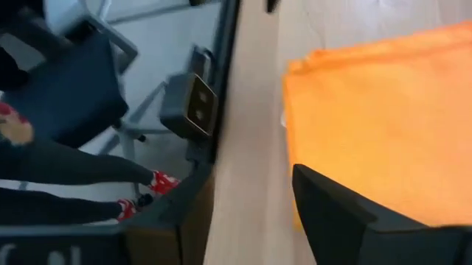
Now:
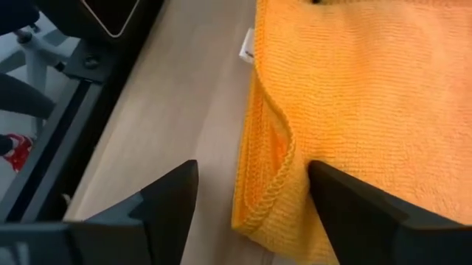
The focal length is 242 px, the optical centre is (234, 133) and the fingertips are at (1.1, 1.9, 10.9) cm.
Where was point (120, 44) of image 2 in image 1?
[209, 136]
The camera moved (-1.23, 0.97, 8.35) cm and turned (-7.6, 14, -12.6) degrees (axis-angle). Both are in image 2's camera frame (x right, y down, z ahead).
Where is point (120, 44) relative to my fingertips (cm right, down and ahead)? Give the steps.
In image 1: (209, 136)
Lens distortion: small
Corrected for the turn = (209, 136) rotated by (7.6, -14, 12.6) degrees = (150, 90)
Parallax in y = 90 − 44 = 46 px
Pixels from centre = 90 − 133 = -43 px
Depth = (focal length × move down − pixels from centre × move ahead) ÷ parallax = (242 × 0.97 − (-43) × 8.35) ÷ 46 = (234.74 − (-359.05)) ÷ 46 = 593.79 ÷ 46 = 12.9 cm
Right of the camera = (x − centre x) × depth ÷ focal length = (120 − 234) × 12.9 ÷ 242 = -6.1 cm
Down from the camera = (y − centre y) × depth ÷ focal length = (44 − 133) × 12.9 ÷ 242 = -4.7 cm
Offset = (right, down, depth) − fingertips = (-6.1, -4.7, 12.9) − (1.1, 1.9, 10.9) = (-7.2, -6.6, 2.0) cm
Between the fingers? no
